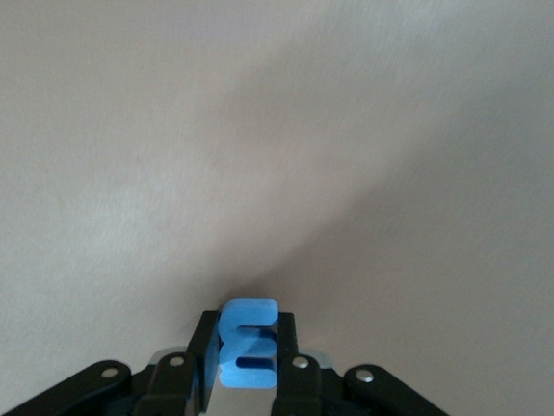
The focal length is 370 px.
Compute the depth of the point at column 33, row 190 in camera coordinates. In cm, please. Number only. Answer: 15.5
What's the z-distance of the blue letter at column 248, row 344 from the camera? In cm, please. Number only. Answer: 14.8
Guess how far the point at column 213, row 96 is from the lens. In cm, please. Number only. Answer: 15.0
